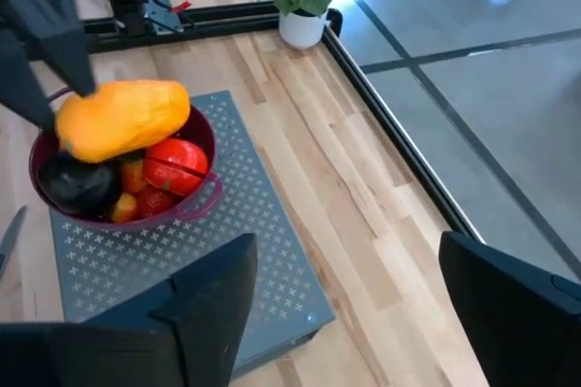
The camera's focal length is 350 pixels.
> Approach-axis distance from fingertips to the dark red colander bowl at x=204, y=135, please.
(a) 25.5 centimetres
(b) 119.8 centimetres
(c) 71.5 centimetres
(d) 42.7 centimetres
a
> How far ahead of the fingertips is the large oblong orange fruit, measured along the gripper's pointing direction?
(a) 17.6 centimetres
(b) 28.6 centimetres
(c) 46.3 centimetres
a
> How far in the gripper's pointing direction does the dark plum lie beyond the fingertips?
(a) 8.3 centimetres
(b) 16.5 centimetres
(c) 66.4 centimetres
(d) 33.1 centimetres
b
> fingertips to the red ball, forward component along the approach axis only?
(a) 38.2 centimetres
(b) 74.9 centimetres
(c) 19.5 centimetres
c
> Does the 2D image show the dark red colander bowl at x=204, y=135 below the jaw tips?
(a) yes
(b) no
b
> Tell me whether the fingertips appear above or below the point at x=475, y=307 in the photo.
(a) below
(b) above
b
